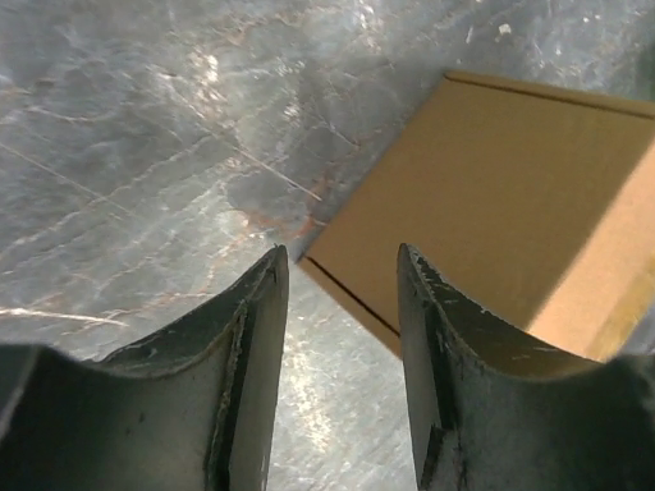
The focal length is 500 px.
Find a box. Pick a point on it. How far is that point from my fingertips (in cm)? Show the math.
Where the fingertips would meet: pixel (340, 258), depth: about 14.9 cm
Box: pixel (554, 203), depth: about 16.1 cm
Forward = object depth - fingertip depth = 16.1 - 14.9 = 1.2 cm
Right of the fingertips: about 6.9 cm
Down from the fingertips: about -1.6 cm
Distance = sqrt(forward^2 + right^2 + down^2) = sqrt(1.2^2 + 6.9^2 + (-1.6)^2) = 7.2 cm
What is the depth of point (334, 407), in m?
0.261
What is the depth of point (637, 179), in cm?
15.2
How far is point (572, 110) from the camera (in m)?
0.175
